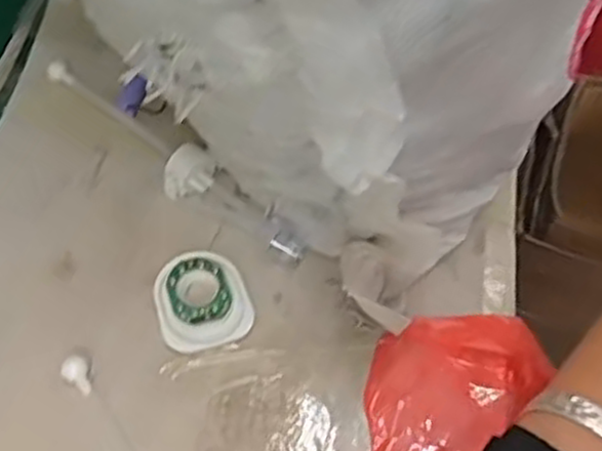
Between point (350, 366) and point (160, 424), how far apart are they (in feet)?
0.330

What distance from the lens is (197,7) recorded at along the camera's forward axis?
0.315 meters

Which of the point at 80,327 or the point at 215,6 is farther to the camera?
the point at 80,327

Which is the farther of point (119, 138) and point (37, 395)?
point (119, 138)

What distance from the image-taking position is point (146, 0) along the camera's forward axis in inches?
12.90

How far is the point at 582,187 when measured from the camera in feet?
3.961

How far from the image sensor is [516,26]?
0.327m

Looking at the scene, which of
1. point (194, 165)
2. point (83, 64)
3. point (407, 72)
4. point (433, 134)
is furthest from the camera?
point (83, 64)

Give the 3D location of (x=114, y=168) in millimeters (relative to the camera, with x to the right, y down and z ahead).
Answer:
(-114, -35, 463)

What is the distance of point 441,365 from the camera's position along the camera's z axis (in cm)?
40.4

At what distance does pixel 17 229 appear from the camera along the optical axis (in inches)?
17.18

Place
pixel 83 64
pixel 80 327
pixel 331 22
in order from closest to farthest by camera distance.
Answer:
pixel 331 22 → pixel 80 327 → pixel 83 64

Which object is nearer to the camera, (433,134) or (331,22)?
(331,22)

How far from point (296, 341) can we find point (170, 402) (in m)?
0.073

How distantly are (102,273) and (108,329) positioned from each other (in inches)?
1.47

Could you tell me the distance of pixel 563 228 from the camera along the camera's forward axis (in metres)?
0.997

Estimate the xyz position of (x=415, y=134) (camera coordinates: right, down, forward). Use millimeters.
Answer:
(51, -42, 362)

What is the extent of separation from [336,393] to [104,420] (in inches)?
4.58

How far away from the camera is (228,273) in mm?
424

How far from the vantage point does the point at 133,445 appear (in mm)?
373

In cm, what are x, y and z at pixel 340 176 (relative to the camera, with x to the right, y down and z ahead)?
(1.5, -2.0, 32.5)

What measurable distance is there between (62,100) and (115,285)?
138 millimetres

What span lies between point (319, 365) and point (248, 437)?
2.06 inches
